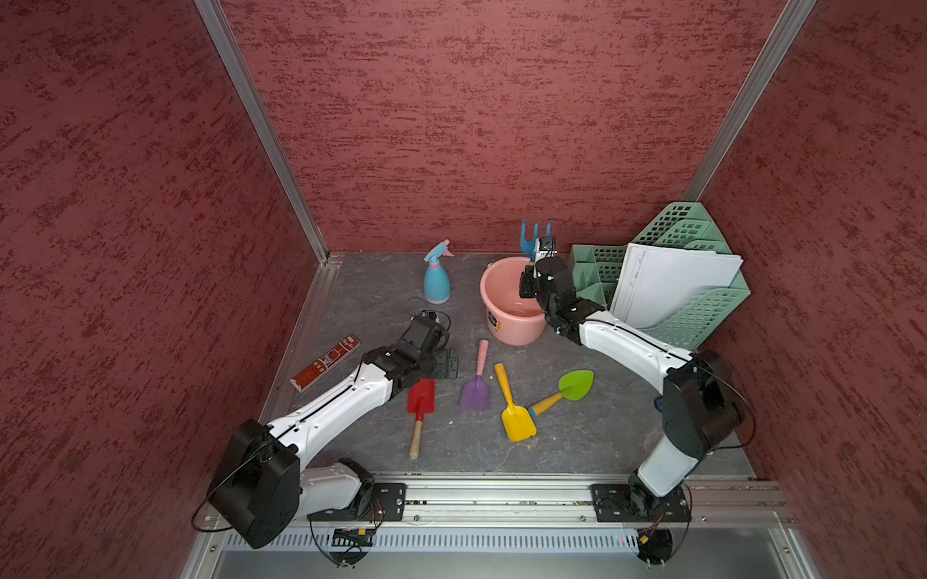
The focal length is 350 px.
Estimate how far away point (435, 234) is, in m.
1.205
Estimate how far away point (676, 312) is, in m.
0.885
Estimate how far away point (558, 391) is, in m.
0.916
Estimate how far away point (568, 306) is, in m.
0.698
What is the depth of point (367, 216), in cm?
114.5
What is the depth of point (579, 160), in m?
0.985
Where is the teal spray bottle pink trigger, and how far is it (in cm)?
(437, 283), 106.8 cm
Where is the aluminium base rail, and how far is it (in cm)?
(405, 526), 73.3 cm
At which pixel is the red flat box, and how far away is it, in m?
(303, 380), 0.919 m
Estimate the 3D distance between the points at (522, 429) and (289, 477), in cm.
56.3
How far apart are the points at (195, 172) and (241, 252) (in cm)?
20.1
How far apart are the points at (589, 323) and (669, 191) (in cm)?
70.0
